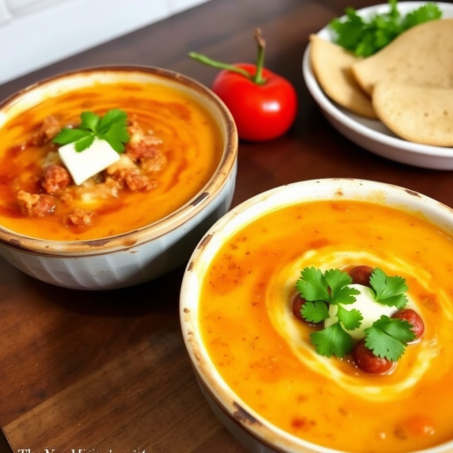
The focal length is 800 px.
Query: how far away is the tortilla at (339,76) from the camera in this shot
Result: 56.3 cm
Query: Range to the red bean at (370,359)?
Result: 37.3 cm
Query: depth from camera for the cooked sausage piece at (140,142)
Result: 48.4 cm
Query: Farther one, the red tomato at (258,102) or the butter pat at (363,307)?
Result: the red tomato
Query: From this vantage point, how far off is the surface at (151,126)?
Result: 50.4 cm
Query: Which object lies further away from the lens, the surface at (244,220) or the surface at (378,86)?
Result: the surface at (378,86)
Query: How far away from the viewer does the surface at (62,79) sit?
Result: 52.5 cm
